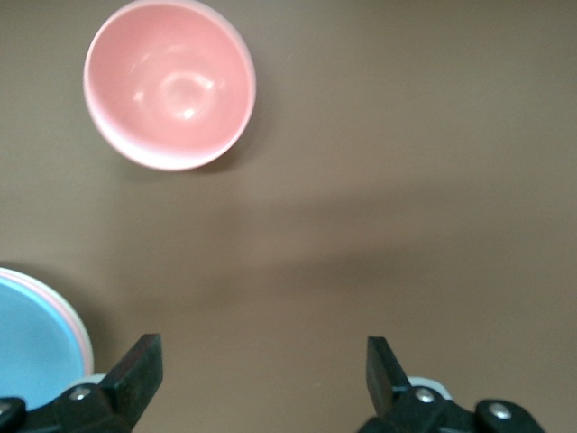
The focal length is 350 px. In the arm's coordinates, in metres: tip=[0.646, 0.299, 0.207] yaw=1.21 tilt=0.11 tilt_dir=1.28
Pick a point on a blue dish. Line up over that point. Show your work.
Blue dish: at (32, 347)
Going straight down, the gripper lands at: (257, 253)
Gap right in the picture: about -0.224 m
Gap up in the picture: about -0.083 m
Picture right, in the arm's axes = (cos(yaw), sin(yaw)) = (cos(1.21), sin(1.21)) = (0.353, 0.936)
Picture up, in the arm's axes = (-sin(yaw), cos(yaw)) = (-0.936, 0.353)
Move = gap right * picture right + gap up * picture up = -0.224 * (0.353, 0.936) + (-0.083) * (-0.936, 0.353) = (-0.001, -0.239) m
Target = tip + move = (0.646, 0.299) + (-0.001, -0.239) = (0.645, 0.060) m
Distance to move = sqrt((-0.001)^2 + (-0.239)^2) = 0.239 m
Lined up to begin with (within 0.02 m)? 0.239 >= 0.02, so no
